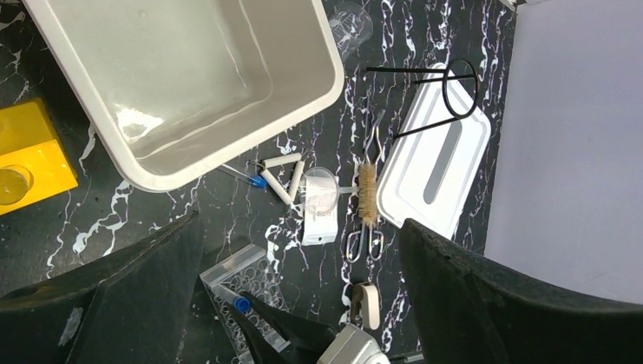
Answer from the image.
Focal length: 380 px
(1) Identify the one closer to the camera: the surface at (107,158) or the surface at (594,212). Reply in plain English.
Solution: The surface at (107,158), by the look of it.
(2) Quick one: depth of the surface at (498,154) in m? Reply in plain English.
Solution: That's 0.818 m.
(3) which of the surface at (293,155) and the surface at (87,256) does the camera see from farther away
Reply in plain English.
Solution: It's the surface at (293,155).
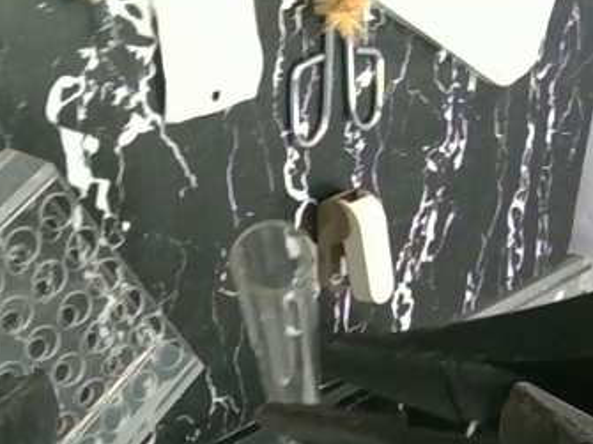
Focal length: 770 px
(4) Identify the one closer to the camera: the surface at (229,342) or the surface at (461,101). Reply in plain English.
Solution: The surface at (229,342), by the look of it.
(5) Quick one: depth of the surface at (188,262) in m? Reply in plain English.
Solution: That's 0.392 m.
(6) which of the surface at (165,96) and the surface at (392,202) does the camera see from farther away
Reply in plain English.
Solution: It's the surface at (392,202).
